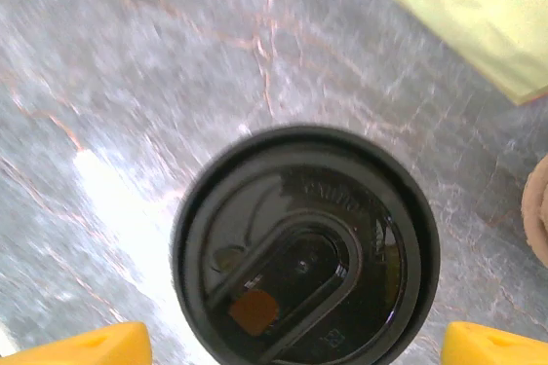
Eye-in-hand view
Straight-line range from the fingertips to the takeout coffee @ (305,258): 3 cm.
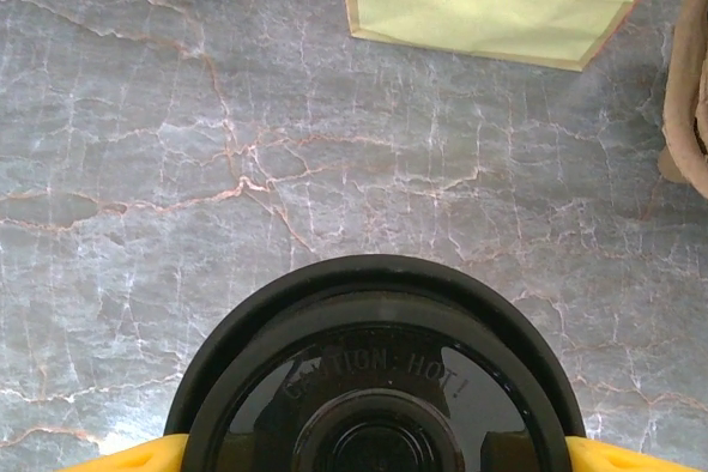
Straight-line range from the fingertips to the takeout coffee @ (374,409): 2 cm.
